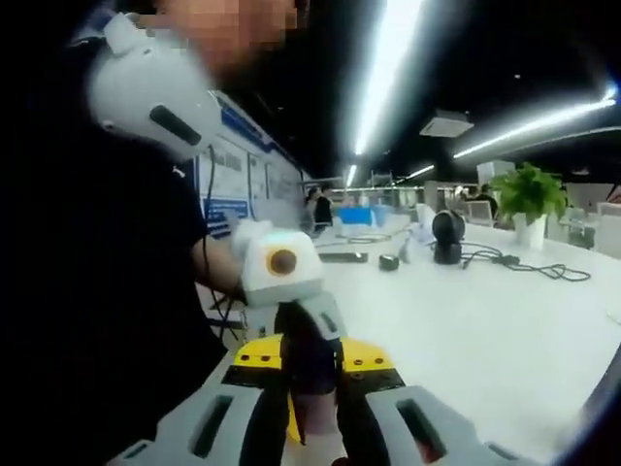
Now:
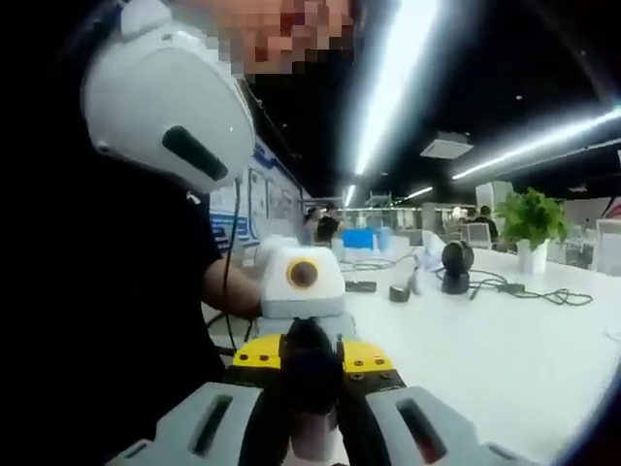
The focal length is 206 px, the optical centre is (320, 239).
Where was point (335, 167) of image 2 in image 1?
[334, 148]
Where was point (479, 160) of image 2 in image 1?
[480, 139]
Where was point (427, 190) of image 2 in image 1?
[428, 169]
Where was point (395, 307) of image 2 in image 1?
[385, 276]
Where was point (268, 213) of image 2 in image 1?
[268, 196]
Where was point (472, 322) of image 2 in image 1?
[460, 290]
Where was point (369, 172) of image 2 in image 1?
[369, 152]
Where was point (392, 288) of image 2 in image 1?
[382, 257]
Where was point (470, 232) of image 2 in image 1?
[471, 210]
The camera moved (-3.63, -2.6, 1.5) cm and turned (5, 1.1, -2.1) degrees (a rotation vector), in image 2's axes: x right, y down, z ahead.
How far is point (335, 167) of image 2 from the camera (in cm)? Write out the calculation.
In image 1: (334, 148)
Lens distortion: too large to triangulate
Depth by eye: about 494.8 cm
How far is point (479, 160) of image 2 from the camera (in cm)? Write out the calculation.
In image 1: (480, 139)
Lens distortion: too large to triangulate
Depth by eye: about 320.5 cm
